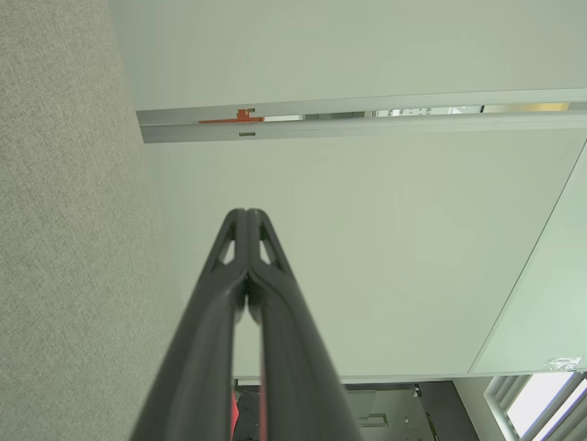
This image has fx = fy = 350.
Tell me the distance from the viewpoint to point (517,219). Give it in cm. 90.7 centimeters
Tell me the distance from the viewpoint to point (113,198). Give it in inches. 11.6 inches
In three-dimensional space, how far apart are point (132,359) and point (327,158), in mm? 575 millimeters
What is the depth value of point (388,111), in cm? 72.5 centimeters
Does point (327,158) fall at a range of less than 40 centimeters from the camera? nope
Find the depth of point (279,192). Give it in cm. 82.0 centimeters
